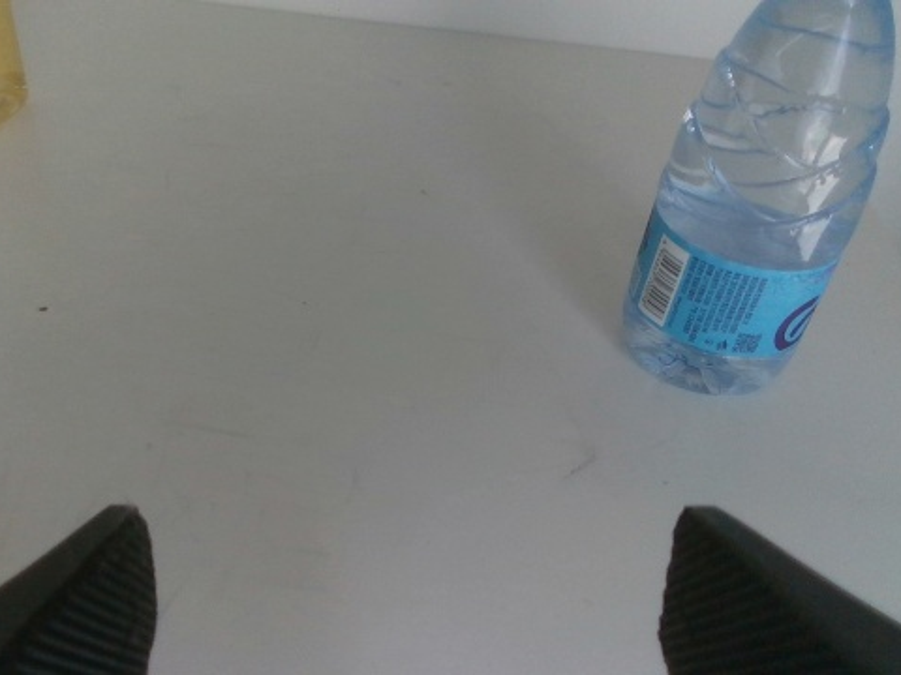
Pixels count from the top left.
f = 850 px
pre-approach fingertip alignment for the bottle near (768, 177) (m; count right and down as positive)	0.115, -0.026
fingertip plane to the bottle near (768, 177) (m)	0.164
